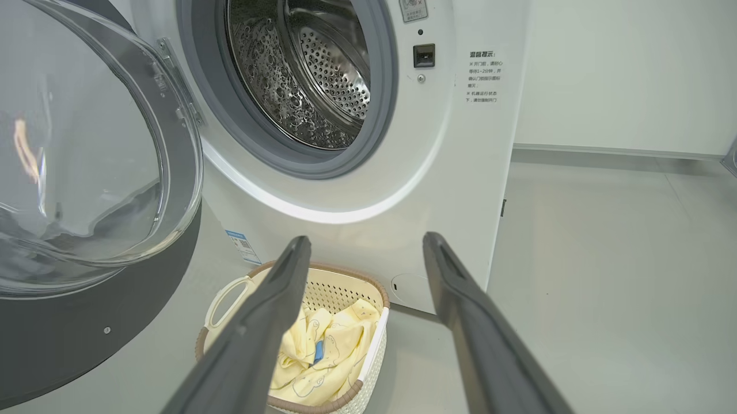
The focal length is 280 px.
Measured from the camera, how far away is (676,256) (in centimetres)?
57.6

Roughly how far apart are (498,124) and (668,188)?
2.765 ft

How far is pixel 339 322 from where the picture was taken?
504 mm

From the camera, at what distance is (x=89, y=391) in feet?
1.73

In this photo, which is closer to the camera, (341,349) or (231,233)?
(341,349)

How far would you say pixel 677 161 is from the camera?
2.731 ft

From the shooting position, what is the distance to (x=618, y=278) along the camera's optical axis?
560 millimetres

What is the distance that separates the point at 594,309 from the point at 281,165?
2.045ft

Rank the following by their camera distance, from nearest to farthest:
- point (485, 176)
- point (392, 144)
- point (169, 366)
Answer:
1. point (485, 176)
2. point (392, 144)
3. point (169, 366)

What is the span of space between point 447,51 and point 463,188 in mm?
151

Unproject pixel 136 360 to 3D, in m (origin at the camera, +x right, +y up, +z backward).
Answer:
(-0.474, -0.325, -0.569)

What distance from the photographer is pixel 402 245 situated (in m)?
0.45

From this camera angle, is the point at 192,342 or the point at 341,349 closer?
the point at 341,349

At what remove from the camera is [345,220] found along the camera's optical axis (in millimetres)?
467

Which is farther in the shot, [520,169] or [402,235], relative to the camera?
[520,169]

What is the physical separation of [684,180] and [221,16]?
1185 mm

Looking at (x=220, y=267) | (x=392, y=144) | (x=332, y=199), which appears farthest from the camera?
(x=220, y=267)

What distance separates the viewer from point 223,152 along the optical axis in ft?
1.68

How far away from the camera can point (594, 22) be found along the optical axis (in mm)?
666

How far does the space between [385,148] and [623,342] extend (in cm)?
51.9

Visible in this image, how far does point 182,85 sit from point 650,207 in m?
1.06

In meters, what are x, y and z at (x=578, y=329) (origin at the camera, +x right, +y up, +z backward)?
(0.377, -0.224, -0.493)

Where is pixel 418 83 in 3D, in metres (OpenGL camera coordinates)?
(0.056, 0.130, -0.306)
